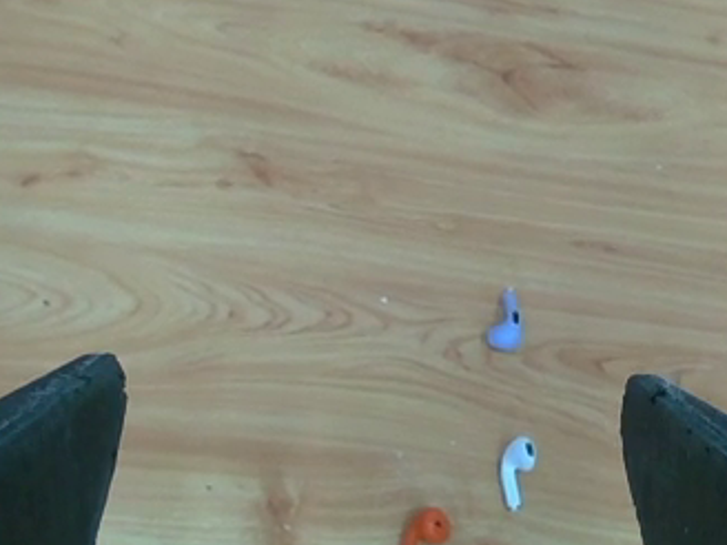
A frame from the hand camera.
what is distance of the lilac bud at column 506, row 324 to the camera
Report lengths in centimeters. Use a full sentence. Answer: The distance from the camera to the lilac bud at column 506, row 324 is 42.5 cm.
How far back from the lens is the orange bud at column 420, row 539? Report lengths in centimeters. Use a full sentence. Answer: The orange bud at column 420, row 539 lies at roughly 37.6 cm from the camera.
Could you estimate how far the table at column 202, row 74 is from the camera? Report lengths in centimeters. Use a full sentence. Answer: The estimated depth of the table at column 202, row 74 from the camera is 48.1 cm.
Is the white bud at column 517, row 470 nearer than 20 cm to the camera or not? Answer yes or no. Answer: No
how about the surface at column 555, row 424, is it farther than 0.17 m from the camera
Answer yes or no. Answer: Yes
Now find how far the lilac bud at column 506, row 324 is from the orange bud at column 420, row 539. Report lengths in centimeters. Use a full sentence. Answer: In the real scene, the orange bud at column 420, row 539 and the lilac bud at column 506, row 324 are separated by 11.3 cm, point to point.
